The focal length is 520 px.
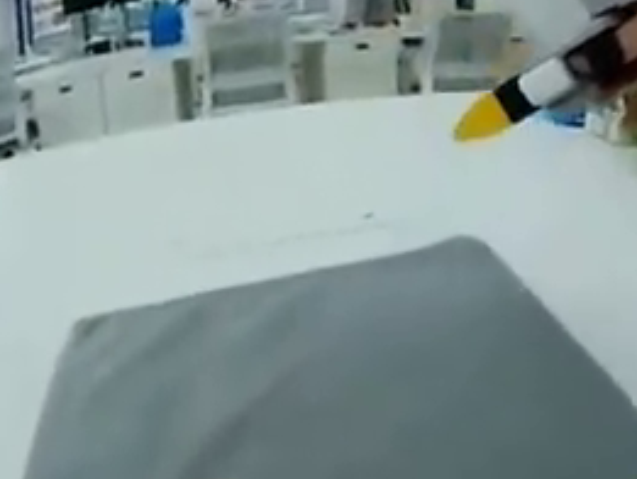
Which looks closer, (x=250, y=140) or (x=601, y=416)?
(x=601, y=416)

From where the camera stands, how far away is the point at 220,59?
2.618m

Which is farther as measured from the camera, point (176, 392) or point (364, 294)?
point (364, 294)

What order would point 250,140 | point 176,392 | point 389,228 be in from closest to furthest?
point 176,392 < point 389,228 < point 250,140

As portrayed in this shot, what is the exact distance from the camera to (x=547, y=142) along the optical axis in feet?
2.527

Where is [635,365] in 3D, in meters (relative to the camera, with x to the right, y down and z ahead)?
(0.214, 0.088, 0.300)

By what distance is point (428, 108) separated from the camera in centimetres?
99.7

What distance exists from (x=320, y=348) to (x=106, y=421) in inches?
6.33

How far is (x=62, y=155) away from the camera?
921 mm

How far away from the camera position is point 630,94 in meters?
0.287

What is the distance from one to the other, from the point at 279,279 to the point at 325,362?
120 mm

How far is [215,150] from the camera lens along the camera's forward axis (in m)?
0.822

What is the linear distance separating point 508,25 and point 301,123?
2263 mm

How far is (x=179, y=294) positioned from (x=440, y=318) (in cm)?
22.4

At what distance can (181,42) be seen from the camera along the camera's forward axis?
3121 mm

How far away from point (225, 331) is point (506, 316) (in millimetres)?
215

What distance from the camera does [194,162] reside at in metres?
0.779

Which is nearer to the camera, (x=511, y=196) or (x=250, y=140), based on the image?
(x=511, y=196)

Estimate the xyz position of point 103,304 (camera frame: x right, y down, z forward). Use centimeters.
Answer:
(-19.7, 5.4, 43.7)

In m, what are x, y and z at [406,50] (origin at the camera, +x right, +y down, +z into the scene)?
(0.453, -1.068, 2.762)

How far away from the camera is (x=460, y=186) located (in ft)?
2.011

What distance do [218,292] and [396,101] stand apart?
0.752 meters

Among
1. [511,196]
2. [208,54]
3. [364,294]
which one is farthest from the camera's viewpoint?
[208,54]
